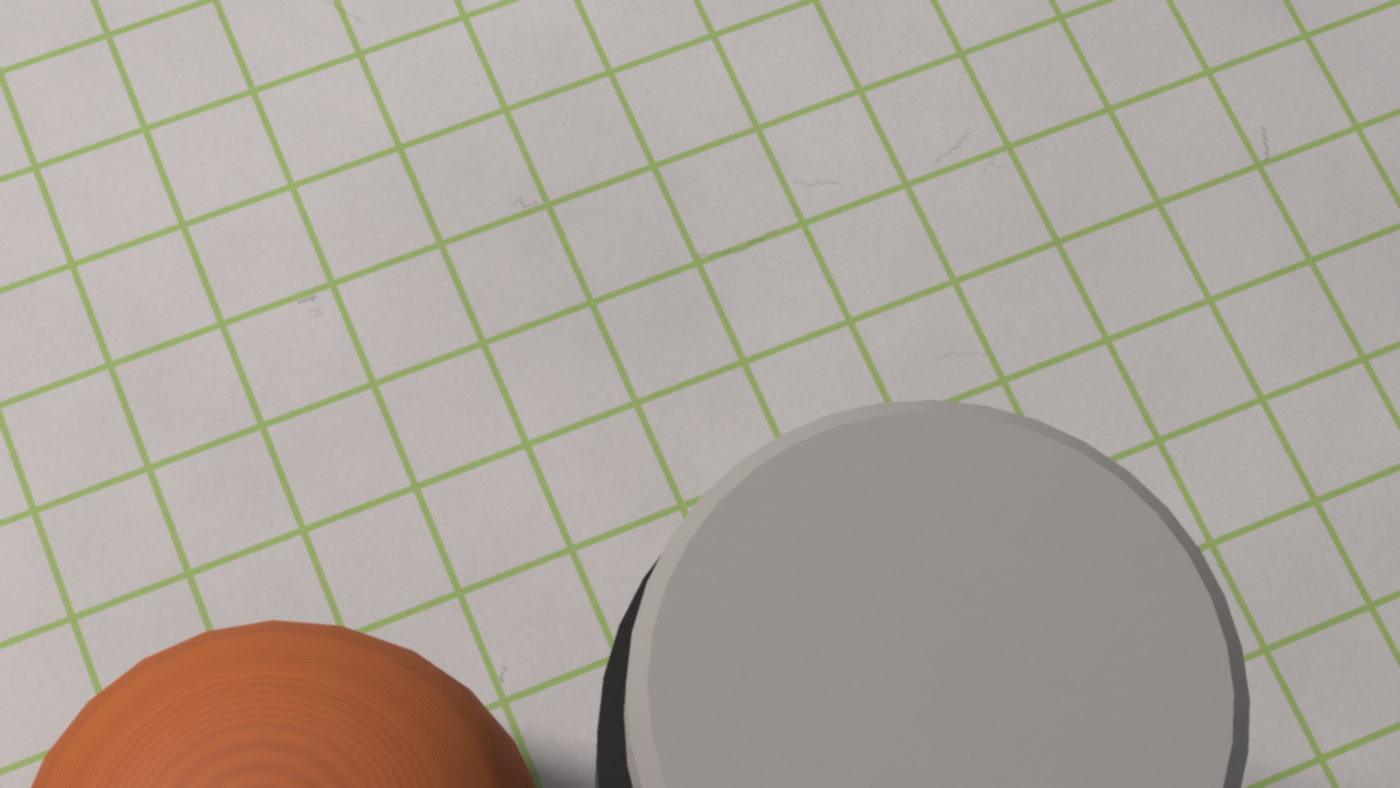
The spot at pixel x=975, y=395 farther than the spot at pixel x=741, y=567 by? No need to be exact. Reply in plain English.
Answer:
Just about 0.14 meters.
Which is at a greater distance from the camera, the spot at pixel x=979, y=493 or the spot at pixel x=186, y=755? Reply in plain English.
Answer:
Looks like the spot at pixel x=186, y=755.
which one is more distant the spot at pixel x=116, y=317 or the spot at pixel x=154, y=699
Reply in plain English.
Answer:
The spot at pixel x=116, y=317, it's more distant.
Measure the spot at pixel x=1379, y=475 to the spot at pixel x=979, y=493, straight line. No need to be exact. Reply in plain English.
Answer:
My estimate is 0.16 meters.
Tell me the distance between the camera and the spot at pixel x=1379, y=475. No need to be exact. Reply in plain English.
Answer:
About 0.41 meters from the camera.
